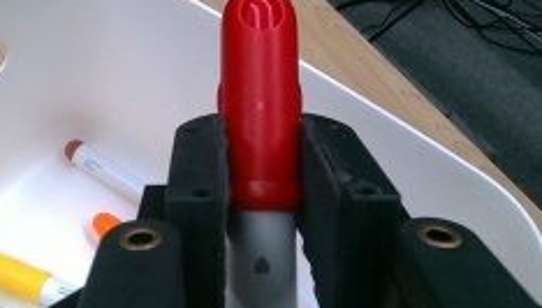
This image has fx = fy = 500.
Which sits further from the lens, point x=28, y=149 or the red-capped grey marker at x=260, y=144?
Point x=28, y=149.
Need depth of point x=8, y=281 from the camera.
25.7 centimeters.
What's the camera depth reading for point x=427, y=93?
151.4 centimeters.
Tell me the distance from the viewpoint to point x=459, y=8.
183.2 centimeters.
